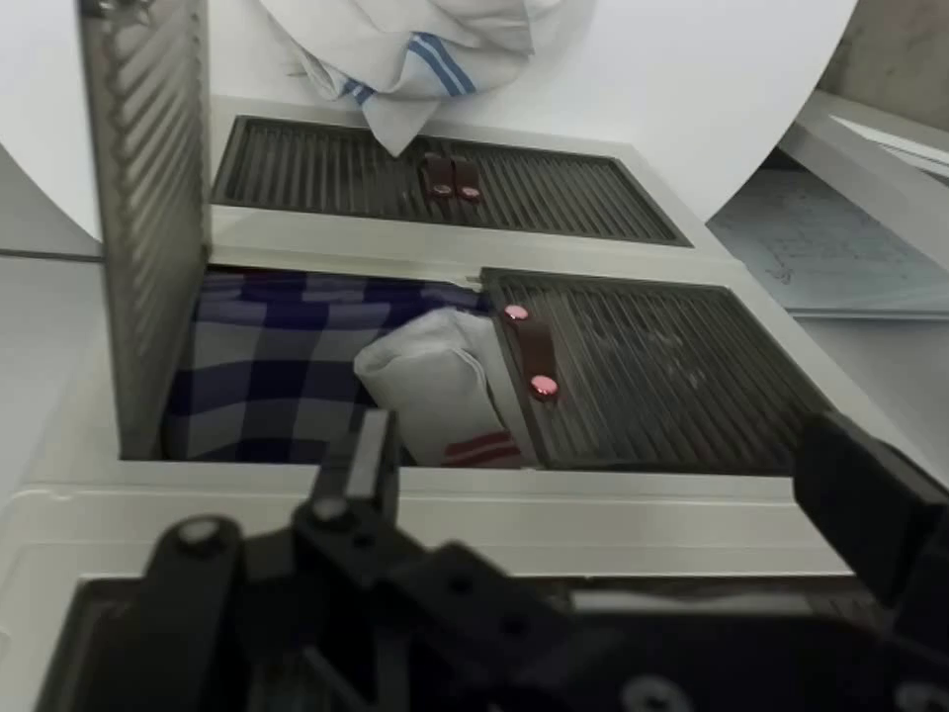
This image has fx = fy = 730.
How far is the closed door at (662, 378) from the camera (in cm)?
44.7
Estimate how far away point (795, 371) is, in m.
0.46
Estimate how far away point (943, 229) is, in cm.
83.2
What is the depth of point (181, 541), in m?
0.10
